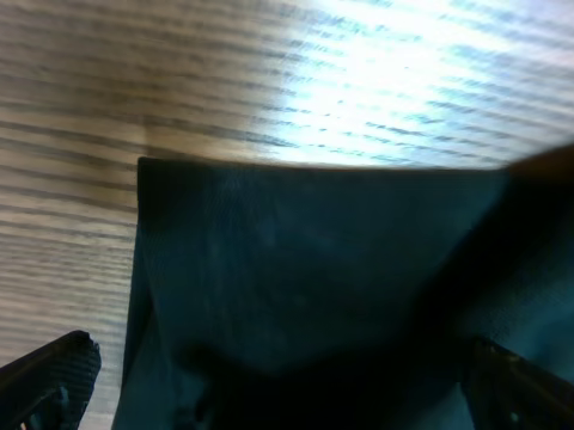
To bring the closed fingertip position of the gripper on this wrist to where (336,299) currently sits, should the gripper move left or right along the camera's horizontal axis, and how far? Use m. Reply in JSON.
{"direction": "right", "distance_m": 0.020}

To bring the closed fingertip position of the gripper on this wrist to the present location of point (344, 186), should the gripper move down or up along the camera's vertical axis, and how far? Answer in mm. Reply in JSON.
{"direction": "up", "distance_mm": 43}

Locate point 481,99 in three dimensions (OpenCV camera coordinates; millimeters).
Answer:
(63, -38, 126)

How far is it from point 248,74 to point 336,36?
29 millimetres

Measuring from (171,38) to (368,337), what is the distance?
123 millimetres

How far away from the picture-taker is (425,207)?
13.3 centimetres

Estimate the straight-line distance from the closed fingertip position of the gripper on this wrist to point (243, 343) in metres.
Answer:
0.050

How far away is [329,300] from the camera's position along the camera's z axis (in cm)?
14.1

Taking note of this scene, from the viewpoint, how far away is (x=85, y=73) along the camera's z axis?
115mm

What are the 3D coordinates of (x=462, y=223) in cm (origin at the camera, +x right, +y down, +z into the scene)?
(6.1, 0.3, 13.6)

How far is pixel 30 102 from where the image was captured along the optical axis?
11.6cm

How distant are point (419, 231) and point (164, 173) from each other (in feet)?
0.288

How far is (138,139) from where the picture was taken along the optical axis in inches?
4.79

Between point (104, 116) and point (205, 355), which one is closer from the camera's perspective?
point (104, 116)

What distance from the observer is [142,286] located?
136 mm

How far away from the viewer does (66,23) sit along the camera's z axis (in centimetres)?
11.0

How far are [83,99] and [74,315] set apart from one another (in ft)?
0.250

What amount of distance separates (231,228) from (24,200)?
6.8 centimetres

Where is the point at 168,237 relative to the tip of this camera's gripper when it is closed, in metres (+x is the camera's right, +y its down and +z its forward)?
(-0.037, -0.027, 0.031)

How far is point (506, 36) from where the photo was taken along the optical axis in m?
0.121

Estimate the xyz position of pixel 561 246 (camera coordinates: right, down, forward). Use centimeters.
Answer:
(9.5, 1.1, 13.4)

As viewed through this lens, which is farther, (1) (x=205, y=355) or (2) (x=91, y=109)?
(1) (x=205, y=355)

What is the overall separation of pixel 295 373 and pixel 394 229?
67 mm

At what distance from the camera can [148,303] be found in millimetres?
136
